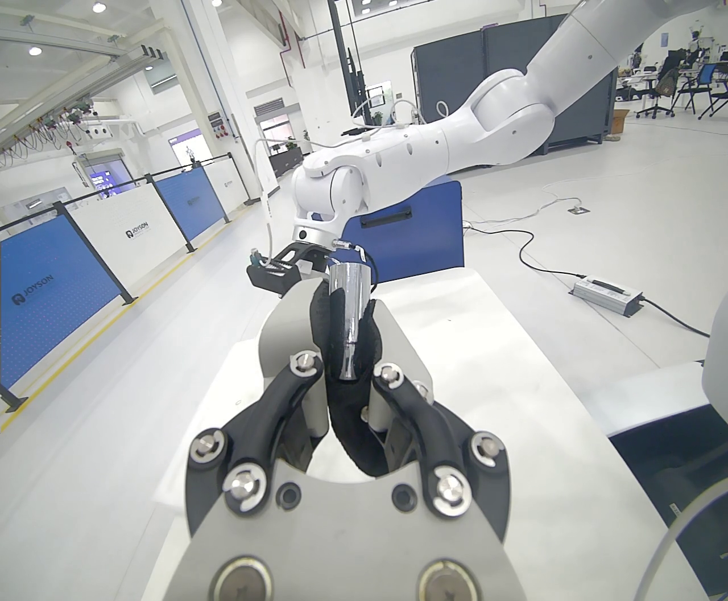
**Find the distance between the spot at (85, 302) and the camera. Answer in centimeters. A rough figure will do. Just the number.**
255

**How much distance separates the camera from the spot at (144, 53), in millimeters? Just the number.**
4172

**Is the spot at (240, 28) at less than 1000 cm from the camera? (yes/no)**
yes

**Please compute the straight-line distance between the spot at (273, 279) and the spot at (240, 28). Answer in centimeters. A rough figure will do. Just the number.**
836

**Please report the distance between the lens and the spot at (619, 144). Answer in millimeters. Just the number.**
3155

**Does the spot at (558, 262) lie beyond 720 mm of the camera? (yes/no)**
yes

